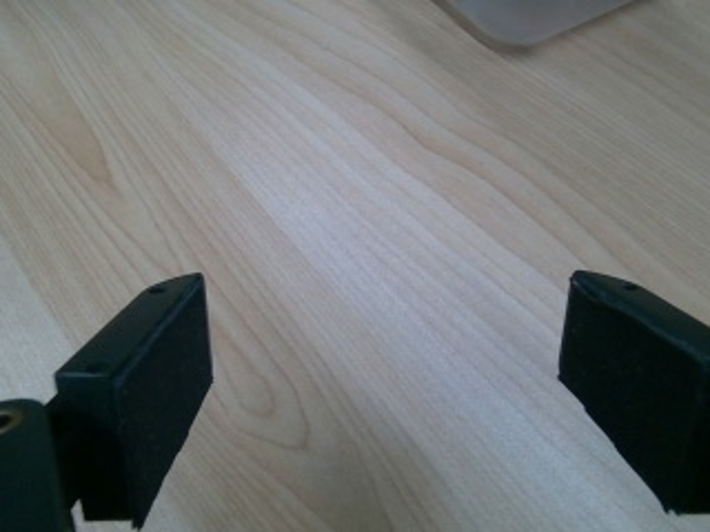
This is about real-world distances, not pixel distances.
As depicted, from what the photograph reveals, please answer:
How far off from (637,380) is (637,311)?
0.011 meters

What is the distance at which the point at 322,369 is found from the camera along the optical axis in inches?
5.90

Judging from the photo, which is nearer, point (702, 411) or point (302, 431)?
point (702, 411)

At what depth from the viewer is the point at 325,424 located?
14.2 cm

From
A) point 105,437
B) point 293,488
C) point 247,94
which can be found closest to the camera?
point 105,437

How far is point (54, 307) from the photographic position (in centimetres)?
15.2

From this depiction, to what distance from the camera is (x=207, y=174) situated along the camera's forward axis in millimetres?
182

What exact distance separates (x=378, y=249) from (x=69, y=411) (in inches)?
4.81

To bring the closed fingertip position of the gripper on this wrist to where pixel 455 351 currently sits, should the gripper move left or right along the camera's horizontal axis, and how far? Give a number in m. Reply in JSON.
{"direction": "right", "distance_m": 0.026}

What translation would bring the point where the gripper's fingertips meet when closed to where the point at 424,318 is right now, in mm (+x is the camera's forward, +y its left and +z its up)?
(48, -17, -11)

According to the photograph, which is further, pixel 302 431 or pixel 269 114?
pixel 269 114

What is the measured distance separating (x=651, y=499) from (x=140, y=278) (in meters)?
0.170

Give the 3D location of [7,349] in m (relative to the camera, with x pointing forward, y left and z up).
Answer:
(0.144, 0.106, -0.025)

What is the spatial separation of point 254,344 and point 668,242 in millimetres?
158

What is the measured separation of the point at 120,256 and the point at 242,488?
8.7 cm

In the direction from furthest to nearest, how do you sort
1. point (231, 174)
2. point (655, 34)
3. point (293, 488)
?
1. point (655, 34)
2. point (231, 174)
3. point (293, 488)

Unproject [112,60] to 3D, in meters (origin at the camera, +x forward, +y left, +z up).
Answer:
(0.207, 0.106, 0.090)

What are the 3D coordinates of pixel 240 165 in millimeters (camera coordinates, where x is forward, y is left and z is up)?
(185, 44, 39)

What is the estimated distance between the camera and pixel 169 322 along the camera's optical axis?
76 mm

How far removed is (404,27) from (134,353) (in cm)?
21.7

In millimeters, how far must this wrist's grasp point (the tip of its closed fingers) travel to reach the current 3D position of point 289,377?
52

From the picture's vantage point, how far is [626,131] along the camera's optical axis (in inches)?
8.30

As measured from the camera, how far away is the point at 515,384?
15.3 cm

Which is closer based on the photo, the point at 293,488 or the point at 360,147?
the point at 293,488

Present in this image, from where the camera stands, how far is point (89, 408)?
61 millimetres

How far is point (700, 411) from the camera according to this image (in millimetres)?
64

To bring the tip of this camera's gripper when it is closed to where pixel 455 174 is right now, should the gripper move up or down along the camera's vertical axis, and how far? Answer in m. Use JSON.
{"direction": "up", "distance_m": 0.043}
